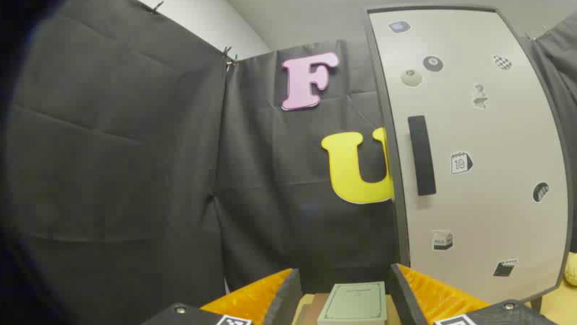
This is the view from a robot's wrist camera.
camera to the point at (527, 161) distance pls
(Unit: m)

0.259

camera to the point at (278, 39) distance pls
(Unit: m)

2.740

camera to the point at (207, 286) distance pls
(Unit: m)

0.850

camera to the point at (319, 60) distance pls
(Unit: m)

1.104

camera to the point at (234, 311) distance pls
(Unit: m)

0.091

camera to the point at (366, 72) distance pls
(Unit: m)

0.997

